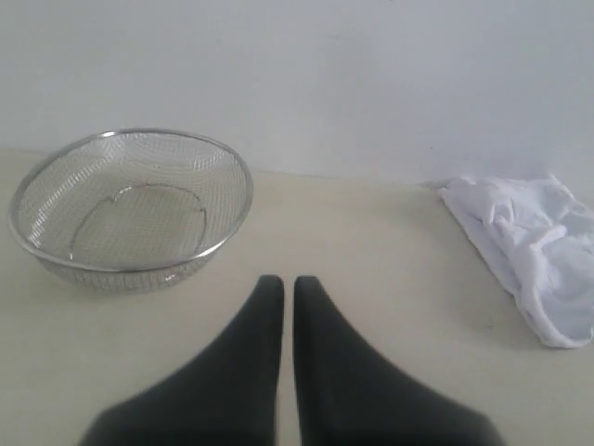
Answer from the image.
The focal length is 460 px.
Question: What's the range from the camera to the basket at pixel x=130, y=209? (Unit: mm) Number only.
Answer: 555

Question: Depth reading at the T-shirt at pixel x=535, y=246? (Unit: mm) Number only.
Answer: 559

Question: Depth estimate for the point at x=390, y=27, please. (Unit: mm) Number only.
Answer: 610

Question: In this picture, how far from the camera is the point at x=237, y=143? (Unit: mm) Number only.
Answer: 683

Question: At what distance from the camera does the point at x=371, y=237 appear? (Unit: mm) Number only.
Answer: 584

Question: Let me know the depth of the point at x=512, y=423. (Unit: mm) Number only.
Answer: 363

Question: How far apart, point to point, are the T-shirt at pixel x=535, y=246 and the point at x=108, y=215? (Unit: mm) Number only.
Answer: 511

